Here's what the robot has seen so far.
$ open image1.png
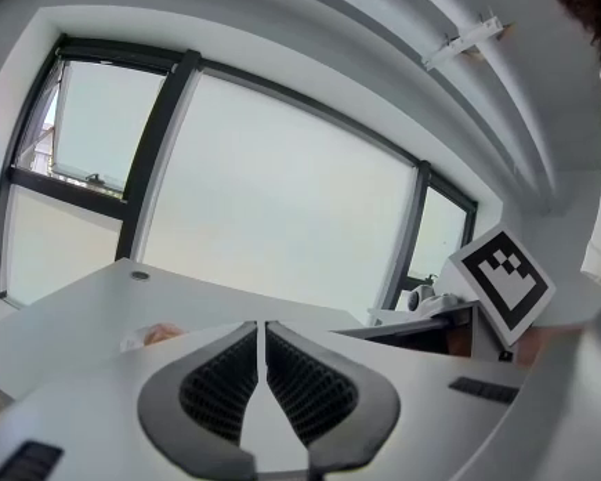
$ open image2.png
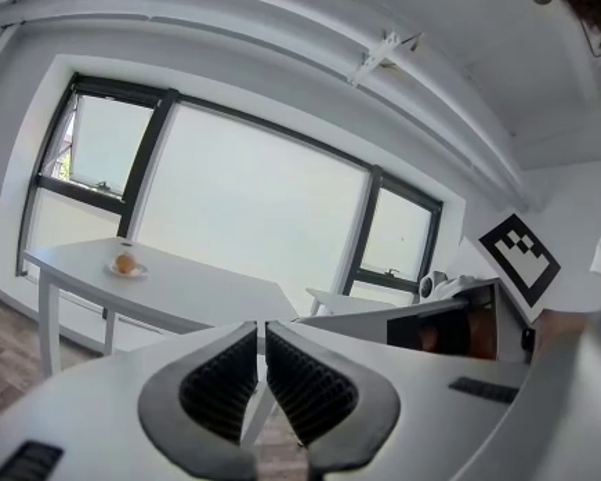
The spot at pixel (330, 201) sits 64 in from the camera.
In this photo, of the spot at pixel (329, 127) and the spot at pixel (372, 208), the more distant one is the spot at pixel (372, 208).
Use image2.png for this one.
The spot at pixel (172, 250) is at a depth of 49 in.
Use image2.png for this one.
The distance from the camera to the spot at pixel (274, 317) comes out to 26 in.
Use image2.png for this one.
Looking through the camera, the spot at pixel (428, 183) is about 65 in away.
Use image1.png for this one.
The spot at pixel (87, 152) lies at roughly 30 in from the camera.
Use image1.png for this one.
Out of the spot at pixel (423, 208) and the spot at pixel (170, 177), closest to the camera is the spot at pixel (170, 177).
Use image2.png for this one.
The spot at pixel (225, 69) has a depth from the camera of 37 in.
